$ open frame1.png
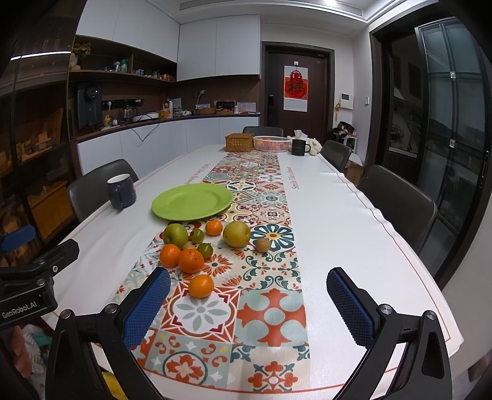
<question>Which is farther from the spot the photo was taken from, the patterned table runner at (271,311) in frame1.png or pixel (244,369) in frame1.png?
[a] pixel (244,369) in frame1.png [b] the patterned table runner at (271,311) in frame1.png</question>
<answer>[b] the patterned table runner at (271,311) in frame1.png</answer>
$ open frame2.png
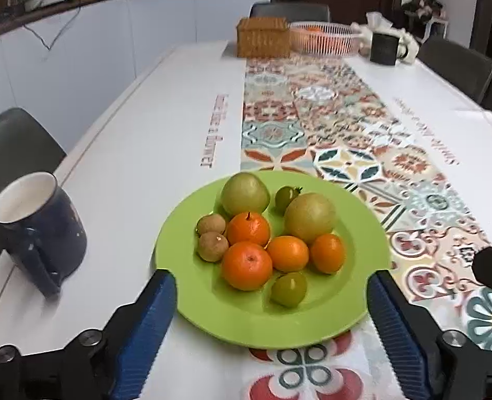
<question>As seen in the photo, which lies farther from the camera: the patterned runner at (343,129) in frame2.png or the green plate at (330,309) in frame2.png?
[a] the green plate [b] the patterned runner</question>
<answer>[b] the patterned runner</answer>
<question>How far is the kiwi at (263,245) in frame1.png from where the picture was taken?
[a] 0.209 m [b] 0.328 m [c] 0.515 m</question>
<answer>[b] 0.328 m</answer>
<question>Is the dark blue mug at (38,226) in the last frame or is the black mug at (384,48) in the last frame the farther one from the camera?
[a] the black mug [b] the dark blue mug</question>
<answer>[a] the black mug</answer>
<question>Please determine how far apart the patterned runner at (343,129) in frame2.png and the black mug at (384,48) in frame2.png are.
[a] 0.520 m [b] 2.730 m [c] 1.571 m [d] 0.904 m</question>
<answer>[a] 0.520 m</answer>
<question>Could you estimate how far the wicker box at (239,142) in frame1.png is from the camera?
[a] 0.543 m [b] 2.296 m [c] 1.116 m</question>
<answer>[c] 1.116 m</answer>
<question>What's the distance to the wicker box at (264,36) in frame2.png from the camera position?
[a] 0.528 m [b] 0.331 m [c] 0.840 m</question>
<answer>[c] 0.840 m</answer>
